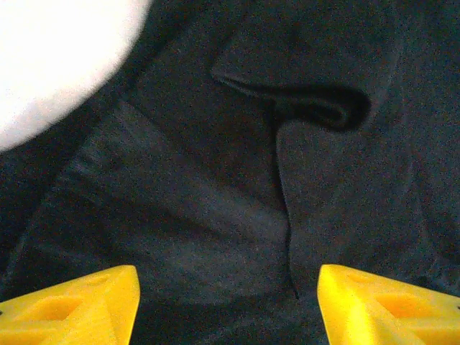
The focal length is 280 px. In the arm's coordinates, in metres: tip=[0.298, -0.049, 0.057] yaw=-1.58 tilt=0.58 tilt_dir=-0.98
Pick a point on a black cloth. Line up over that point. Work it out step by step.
Black cloth: pixel (266, 139)
Where the gripper would land: (189, 244)
Error right in the picture ~ 0.039 m
Error up in the picture ~ 0.044 m
Picture right, in the arm's axes = (cos(yaw), sin(yaw)) = (cos(-1.58), sin(-1.58)) = (-0.009, -1.000)
Picture up, in the arm's axes = (-sin(yaw), cos(yaw)) = (1.000, -0.009)
Move = error right * picture right + error up * picture up = 0.039 * (-0.009, -1.000) + 0.044 * (1.000, -0.009) = (0.044, -0.039) m
Goal = tip + move = (0.298, -0.049) + (0.044, -0.039) = (0.342, -0.088) m
Distance to move = sqrt(0.044**2 + (-0.039)**2) = 0.059 m
Lined up before moving (within 0.02 m)? 0.059 >= 0.02, so no
